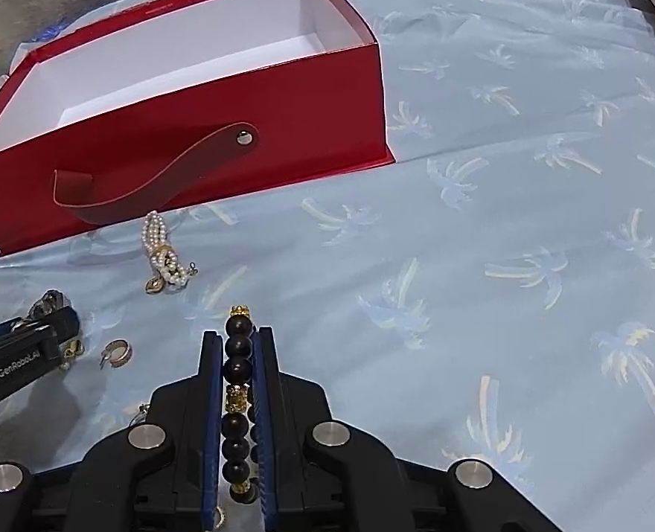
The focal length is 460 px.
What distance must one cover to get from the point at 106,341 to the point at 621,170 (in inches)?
14.45

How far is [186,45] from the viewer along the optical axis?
0.443 meters

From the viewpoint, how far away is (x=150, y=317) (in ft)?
0.836

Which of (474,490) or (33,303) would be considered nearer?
(474,490)

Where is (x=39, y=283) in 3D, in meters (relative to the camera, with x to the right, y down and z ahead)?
(-0.204, 0.016, 0.284)

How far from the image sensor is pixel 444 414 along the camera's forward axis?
19.9 centimetres

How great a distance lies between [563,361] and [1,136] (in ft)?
1.507

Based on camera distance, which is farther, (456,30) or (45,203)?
(456,30)

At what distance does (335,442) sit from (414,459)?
0.132 meters

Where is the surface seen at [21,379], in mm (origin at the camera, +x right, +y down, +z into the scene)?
(-117, 48, 149)

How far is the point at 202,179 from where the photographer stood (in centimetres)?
29.8

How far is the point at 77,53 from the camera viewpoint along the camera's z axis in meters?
0.413

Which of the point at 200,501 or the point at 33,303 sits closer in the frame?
the point at 200,501

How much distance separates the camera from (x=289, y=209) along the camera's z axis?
29.8cm

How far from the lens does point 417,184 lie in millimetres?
300

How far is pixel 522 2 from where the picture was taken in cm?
45.4

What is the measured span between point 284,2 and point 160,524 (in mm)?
493
